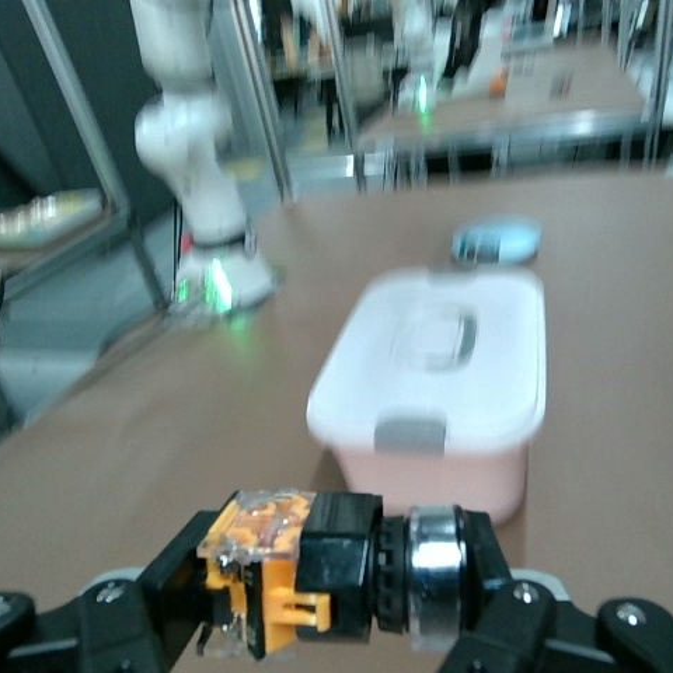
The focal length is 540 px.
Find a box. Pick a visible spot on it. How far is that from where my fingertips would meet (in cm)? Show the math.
Where the fingertips would meet: at (344, 536), depth ~ 16.4 cm
Box: at (428, 393), depth ~ 54.0 cm
Ahead = object depth - fingertip depth = 54.0 - 16.4 = 37.6 cm
Right of the fingertips ~ 5.8 cm
Down from the fingertips ~ -0.6 cm
Distance = sqrt(ahead**2 + right**2 + down**2) = sqrt(37.6**2 + 5.8**2 + (-0.6)**2) = 38.0 cm
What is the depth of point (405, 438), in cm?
49.3
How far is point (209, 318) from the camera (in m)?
1.088
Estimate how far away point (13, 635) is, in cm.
9.9
